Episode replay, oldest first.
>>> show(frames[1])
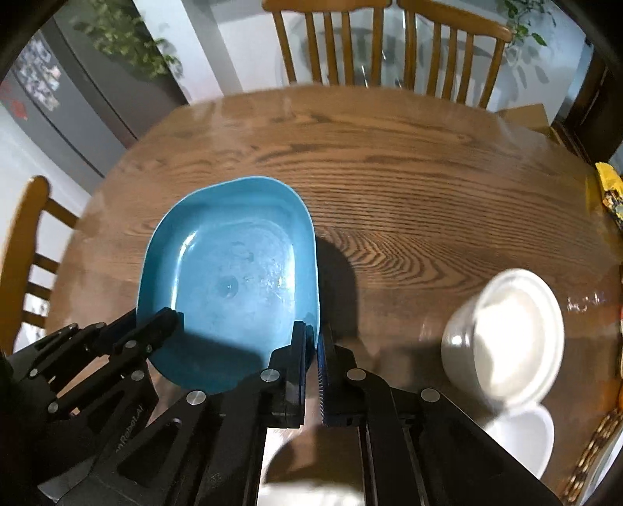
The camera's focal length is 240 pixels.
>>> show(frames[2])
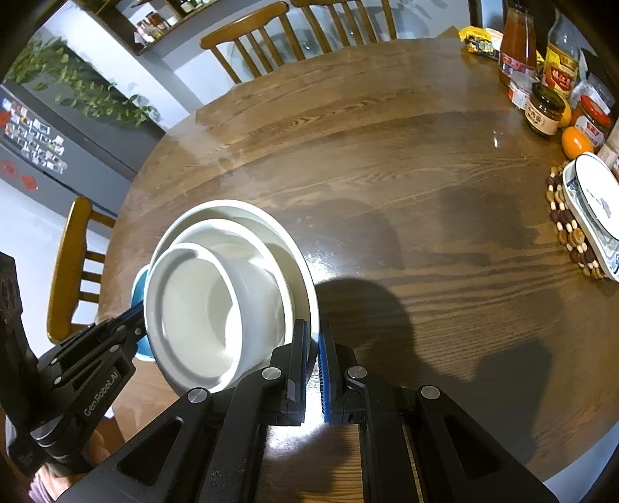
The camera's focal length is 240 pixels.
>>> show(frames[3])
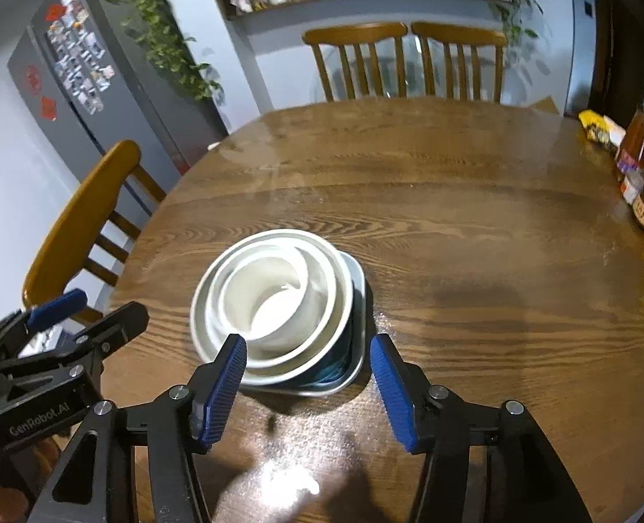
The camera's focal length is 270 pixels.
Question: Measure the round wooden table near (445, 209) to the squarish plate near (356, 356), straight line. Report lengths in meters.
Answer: I'd say 0.220 metres.

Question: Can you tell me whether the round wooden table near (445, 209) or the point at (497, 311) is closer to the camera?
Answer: The point at (497, 311) sits closer.

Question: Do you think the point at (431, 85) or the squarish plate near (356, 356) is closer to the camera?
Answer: That would be the squarish plate near (356, 356).

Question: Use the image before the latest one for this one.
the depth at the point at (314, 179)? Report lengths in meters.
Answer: That's 0.280 metres.

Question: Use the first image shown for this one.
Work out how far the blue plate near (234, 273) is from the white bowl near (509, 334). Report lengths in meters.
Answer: They're about 0.191 metres apart.

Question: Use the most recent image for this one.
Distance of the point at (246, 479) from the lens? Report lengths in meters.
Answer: Around 0.186 metres.

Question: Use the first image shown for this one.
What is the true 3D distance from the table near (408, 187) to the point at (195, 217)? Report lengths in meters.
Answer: Somewhere around 0.187 metres.

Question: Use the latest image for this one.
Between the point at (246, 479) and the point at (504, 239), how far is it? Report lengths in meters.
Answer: Straight line: 0.378 metres.

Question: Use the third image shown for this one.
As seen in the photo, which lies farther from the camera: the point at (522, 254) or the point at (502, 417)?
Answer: The point at (522, 254) is the more distant one.

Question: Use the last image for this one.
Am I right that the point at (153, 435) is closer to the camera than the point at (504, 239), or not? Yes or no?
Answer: yes

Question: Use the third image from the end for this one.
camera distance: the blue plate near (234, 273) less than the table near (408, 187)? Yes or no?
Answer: yes

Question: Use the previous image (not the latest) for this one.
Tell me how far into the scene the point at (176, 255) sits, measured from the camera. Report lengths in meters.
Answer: 0.125 metres.

